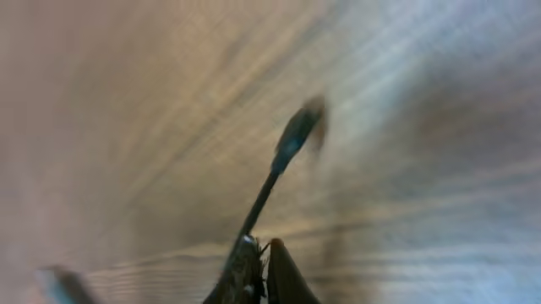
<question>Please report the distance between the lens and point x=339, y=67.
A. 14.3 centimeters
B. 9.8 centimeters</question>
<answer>A</answer>
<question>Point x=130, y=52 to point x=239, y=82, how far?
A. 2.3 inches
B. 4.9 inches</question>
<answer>B</answer>
